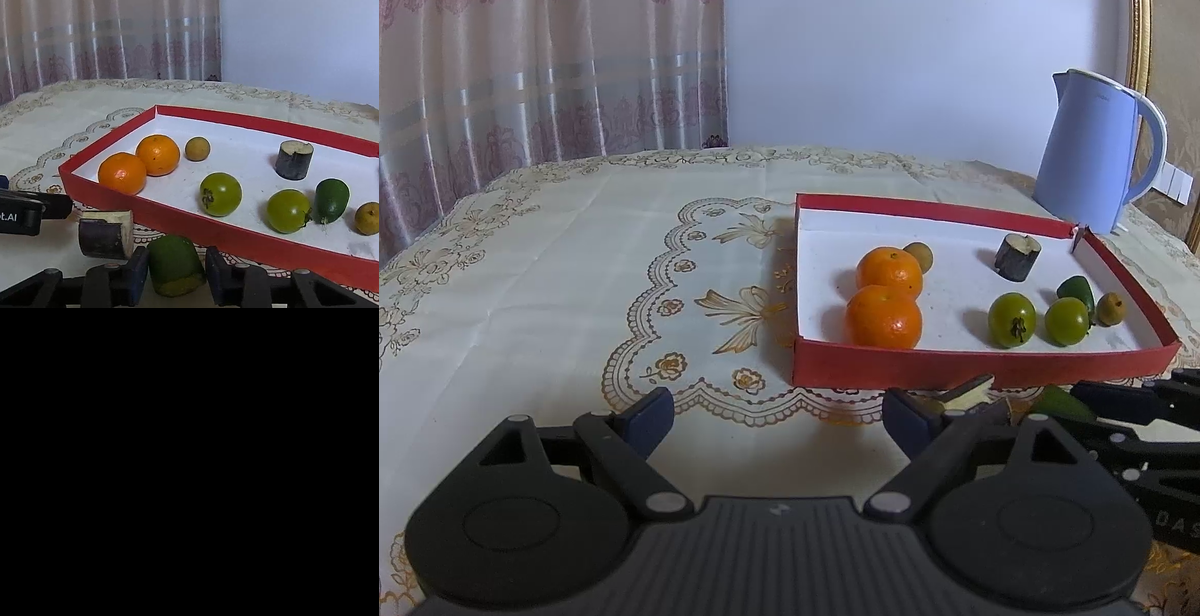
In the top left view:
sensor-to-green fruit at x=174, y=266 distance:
11.5 centimetres
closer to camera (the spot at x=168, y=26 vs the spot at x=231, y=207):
the spot at x=231, y=207
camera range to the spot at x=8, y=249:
18.1 centimetres
